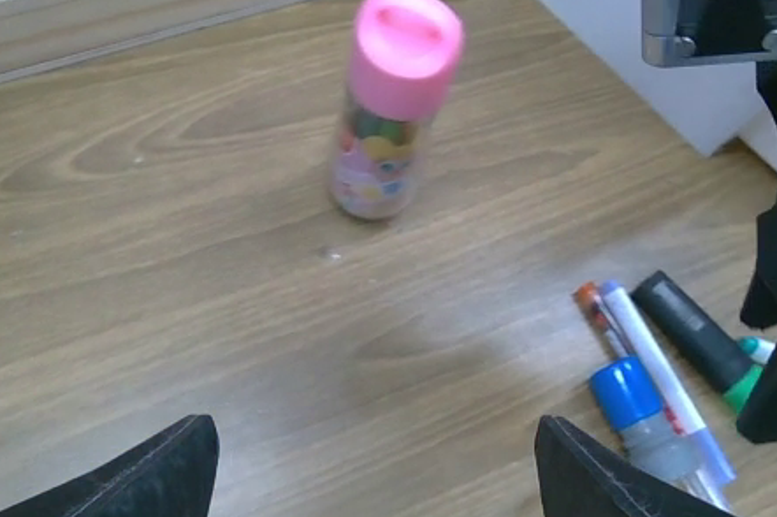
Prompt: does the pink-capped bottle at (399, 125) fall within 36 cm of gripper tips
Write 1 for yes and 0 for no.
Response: 1

